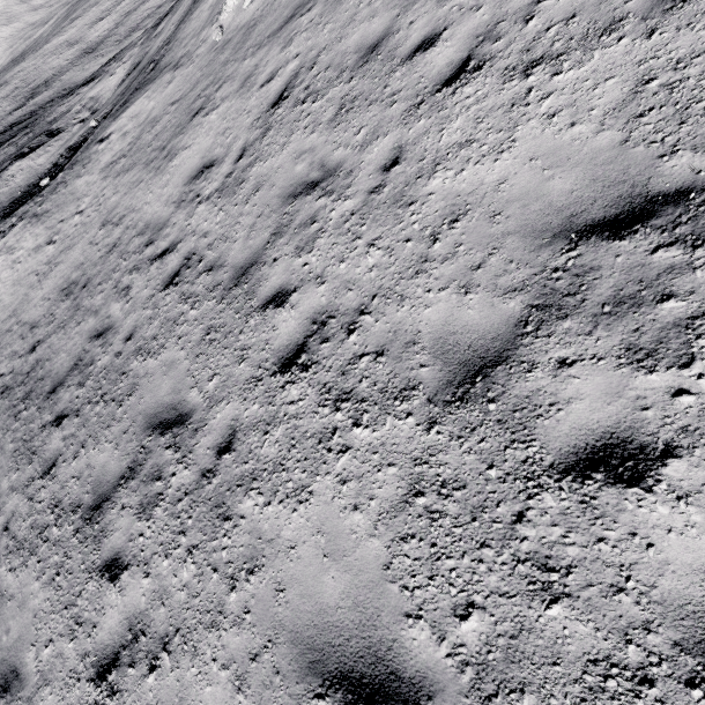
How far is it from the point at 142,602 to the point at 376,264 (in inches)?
191

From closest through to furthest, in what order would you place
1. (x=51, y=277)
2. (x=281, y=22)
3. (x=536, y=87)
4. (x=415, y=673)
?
(x=415, y=673) → (x=536, y=87) → (x=281, y=22) → (x=51, y=277)

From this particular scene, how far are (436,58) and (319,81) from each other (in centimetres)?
252

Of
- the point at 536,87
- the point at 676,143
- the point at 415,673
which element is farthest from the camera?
the point at 536,87

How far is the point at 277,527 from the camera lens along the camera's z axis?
12.3 feet

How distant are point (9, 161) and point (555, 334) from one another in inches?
1630

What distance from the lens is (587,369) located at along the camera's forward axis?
2734mm

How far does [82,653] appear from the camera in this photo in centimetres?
466

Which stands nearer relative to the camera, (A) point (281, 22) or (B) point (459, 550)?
(B) point (459, 550)

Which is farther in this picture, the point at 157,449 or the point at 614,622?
the point at 157,449

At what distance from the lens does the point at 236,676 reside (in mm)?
3421

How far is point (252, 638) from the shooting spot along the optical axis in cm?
347

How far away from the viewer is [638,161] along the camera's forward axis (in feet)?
10.0

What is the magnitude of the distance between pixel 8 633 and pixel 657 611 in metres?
8.28

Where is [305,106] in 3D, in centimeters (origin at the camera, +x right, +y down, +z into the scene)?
(-83, -439, 657)

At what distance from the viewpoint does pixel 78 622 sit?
492cm

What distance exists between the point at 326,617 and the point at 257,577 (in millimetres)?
893

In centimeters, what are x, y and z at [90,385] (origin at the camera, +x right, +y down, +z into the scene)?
(-519, 65, 743)

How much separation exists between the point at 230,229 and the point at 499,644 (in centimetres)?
669

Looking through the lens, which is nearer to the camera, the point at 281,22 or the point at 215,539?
the point at 215,539

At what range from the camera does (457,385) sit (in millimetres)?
3249

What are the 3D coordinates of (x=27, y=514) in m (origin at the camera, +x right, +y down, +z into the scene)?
(-5.88, 2.93, 6.80)

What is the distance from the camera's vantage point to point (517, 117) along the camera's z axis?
153 inches
